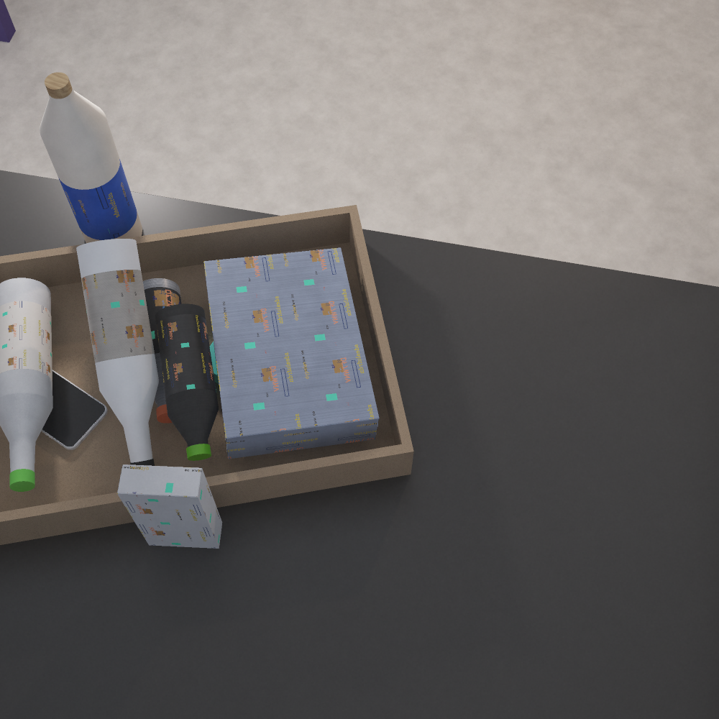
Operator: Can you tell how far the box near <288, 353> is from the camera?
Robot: I'd estimate 4.0 feet.
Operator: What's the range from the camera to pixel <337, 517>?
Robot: Around 4.0 feet.
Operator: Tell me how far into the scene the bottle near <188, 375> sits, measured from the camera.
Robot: It's 3.9 feet away.
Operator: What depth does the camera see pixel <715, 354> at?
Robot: 4.4 feet or so.
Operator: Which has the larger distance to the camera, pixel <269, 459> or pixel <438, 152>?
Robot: Pixel <438, 152> lies farther out.
